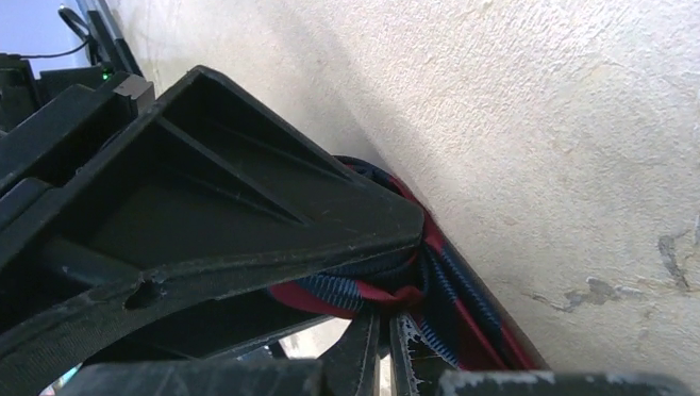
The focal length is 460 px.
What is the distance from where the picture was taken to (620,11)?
8.4 cm

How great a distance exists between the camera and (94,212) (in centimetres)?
11.1

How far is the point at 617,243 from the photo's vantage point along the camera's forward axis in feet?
0.316

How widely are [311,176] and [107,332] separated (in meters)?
0.065

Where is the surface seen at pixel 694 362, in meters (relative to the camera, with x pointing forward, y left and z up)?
(0.089, -0.072, -0.034)

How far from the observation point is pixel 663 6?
78mm

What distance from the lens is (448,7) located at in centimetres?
12.0

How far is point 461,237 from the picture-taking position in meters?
0.139

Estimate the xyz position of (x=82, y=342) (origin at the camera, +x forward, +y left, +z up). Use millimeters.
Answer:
(98, 54, -29)

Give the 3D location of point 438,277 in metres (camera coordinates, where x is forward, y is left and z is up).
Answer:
(0.144, -0.028, -0.025)

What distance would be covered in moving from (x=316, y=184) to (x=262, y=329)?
5.5cm

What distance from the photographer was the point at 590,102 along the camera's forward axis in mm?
94

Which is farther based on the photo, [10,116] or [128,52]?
[128,52]

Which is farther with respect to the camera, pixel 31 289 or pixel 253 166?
pixel 253 166

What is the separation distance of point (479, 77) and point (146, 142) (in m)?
0.087

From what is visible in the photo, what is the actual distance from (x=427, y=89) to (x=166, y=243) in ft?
0.268

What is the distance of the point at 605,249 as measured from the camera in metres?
0.099

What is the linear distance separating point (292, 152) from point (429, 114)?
43 millimetres

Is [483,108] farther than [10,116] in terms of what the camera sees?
No

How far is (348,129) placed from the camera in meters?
0.175

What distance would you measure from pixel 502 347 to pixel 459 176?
0.051m

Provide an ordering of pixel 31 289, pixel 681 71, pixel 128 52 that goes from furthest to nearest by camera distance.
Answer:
pixel 128 52 → pixel 31 289 → pixel 681 71

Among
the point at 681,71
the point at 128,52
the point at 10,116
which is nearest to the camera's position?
the point at 681,71
